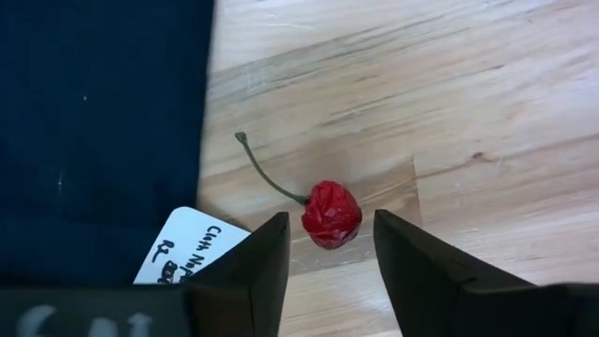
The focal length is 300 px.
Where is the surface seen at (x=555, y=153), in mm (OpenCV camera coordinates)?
(93, -6, 111)

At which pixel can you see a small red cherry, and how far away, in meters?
[329,213], 0.104 meters

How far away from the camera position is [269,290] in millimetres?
72

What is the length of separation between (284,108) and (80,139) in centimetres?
7.2

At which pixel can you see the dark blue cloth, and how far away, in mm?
(94, 140), 105 mm

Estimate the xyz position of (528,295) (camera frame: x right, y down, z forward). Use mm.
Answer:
(31, 17, 42)

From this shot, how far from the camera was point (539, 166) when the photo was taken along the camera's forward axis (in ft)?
0.369

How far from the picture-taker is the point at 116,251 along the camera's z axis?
0.385 feet

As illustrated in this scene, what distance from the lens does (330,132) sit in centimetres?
10.8

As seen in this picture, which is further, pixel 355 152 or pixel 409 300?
pixel 355 152

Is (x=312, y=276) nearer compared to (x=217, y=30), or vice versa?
(x=217, y=30)

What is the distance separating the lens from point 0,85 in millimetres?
98

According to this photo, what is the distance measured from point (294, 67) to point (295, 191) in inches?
1.78

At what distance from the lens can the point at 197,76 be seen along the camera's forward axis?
0.100 m

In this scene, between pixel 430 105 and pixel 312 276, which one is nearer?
pixel 430 105

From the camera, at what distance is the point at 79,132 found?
0.340 ft

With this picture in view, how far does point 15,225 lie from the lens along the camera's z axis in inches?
4.42

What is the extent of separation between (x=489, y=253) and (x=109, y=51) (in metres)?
0.162
